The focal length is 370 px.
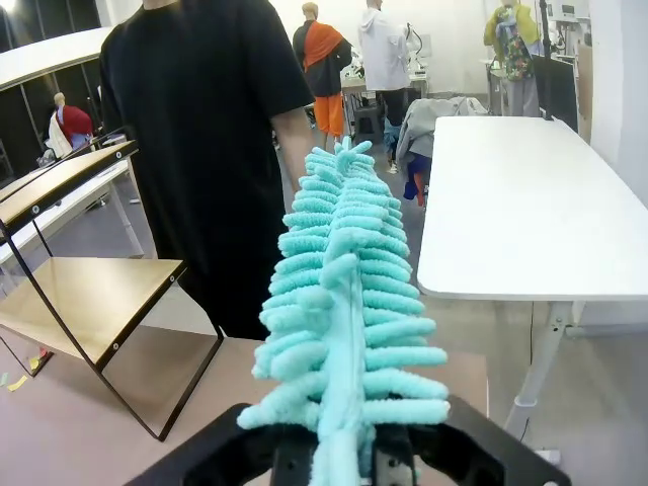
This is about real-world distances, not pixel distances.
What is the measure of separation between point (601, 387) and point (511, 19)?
285.1 centimetres

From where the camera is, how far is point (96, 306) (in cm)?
42.1

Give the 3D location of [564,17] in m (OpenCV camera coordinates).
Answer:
(1.556, -1.526, 1.620)

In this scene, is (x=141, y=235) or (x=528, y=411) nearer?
(x=528, y=411)

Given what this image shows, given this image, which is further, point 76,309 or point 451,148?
point 451,148

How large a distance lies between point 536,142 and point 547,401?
3.026 ft

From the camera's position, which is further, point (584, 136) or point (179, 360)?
point (584, 136)

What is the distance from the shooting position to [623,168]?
3.240 ft

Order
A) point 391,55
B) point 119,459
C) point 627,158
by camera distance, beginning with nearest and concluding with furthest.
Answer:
point 119,459 < point 627,158 < point 391,55

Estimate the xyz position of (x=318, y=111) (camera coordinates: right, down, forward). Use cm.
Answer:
(-5.9, -135.2, 331.4)

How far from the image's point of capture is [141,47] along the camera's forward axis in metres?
0.575

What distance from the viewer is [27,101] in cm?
452.0

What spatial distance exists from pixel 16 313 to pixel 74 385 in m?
0.168

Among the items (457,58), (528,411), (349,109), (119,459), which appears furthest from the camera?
(457,58)

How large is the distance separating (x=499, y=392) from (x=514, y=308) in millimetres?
475

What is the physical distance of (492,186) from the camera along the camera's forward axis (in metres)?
0.847

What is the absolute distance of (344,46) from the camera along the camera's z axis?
9.494 ft

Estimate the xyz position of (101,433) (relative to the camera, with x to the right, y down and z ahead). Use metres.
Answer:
(-0.337, 0.273, 0.429)

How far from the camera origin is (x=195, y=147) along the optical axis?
0.647 m

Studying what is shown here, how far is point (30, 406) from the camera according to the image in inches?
18.72

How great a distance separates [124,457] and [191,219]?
0.482 metres

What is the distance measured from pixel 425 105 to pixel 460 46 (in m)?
4.278

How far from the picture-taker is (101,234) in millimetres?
3172
